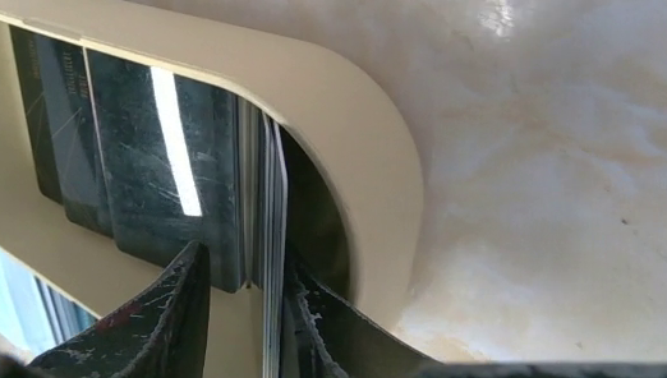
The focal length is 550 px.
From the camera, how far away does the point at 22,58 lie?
0.199 m

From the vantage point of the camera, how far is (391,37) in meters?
0.136

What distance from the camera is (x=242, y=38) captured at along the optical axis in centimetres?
13.8

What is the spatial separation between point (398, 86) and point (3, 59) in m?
0.161

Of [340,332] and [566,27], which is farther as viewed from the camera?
[566,27]

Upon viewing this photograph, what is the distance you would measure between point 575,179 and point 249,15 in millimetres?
93

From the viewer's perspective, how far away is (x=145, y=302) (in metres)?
0.096

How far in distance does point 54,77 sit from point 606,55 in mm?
171

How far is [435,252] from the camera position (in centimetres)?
15.4

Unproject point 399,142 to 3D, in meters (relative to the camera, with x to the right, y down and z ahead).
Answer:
(0.015, -0.011, 0.135)

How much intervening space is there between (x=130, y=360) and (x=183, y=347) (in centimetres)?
2.9

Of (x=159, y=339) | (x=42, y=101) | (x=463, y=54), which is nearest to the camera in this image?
(x=159, y=339)

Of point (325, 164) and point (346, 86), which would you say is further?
point (346, 86)

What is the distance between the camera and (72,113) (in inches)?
7.45

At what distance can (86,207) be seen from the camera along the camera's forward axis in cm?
20.9

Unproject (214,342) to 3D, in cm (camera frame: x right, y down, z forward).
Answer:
(-3.8, 4.9, 17.2)

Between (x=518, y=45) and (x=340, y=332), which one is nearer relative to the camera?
(x=340, y=332)

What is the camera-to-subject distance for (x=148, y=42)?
0.127 metres

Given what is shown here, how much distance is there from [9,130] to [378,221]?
0.576ft

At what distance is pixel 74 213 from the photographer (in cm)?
21.5

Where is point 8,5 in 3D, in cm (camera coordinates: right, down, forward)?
(-9.6, -5.4, 15.0)

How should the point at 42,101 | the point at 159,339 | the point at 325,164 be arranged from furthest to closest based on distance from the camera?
1. the point at 42,101
2. the point at 325,164
3. the point at 159,339

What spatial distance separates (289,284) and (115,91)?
97 mm
